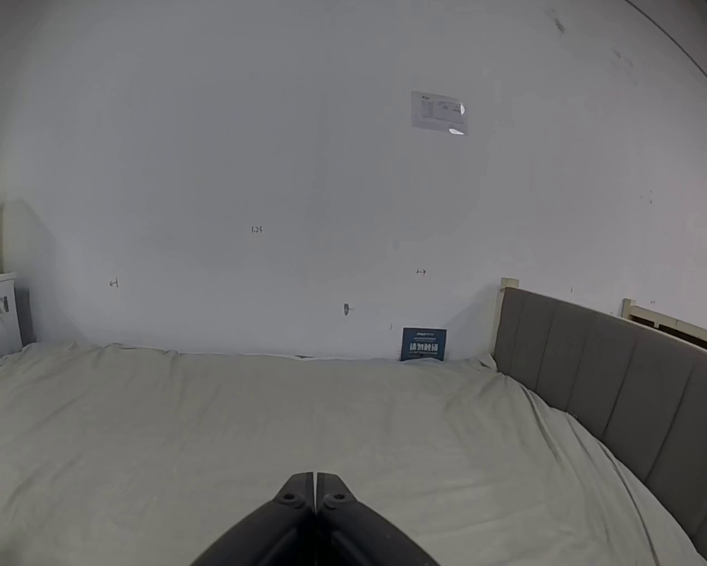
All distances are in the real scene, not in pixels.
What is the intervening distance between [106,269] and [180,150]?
58.6cm

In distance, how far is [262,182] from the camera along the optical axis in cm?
110.2

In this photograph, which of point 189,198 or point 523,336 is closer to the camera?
point 523,336

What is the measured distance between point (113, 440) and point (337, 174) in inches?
41.67

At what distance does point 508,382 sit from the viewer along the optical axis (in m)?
0.902

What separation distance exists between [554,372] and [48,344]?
1.885 m

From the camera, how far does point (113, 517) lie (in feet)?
0.922

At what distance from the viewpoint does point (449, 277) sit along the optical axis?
47.08 inches

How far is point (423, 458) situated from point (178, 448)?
48.1cm

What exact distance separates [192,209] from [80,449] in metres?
0.915

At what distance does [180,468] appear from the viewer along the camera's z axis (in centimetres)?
43.1

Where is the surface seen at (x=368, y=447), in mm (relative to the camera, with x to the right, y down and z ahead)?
(36, 320, 565)

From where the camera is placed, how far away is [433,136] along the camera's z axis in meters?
1.139

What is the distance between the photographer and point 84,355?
0.860 m

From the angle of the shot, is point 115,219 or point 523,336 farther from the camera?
point 115,219

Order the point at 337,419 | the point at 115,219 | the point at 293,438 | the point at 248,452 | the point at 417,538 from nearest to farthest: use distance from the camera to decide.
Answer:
the point at 417,538 → the point at 248,452 → the point at 293,438 → the point at 337,419 → the point at 115,219

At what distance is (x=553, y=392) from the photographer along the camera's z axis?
725 mm

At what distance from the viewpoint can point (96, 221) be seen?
3.438 feet

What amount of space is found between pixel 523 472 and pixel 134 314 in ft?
4.621

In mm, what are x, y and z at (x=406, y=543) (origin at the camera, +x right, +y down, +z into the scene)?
(14, 60, 57)

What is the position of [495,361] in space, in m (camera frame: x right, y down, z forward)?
(0.533, 0.269, 1.079)

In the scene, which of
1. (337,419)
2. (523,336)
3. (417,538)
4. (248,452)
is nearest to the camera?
(417,538)

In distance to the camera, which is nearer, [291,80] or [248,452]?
[248,452]
